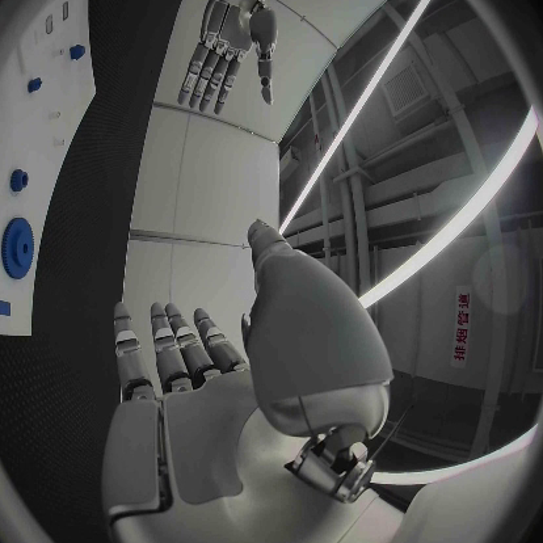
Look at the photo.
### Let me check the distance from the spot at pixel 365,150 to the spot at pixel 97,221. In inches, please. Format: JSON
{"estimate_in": 133.8}

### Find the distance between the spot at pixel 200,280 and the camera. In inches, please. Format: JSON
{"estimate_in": 32.3}

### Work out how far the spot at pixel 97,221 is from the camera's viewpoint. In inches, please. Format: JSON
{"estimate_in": 12.9}

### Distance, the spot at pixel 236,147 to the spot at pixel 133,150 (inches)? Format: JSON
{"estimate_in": 23.9}

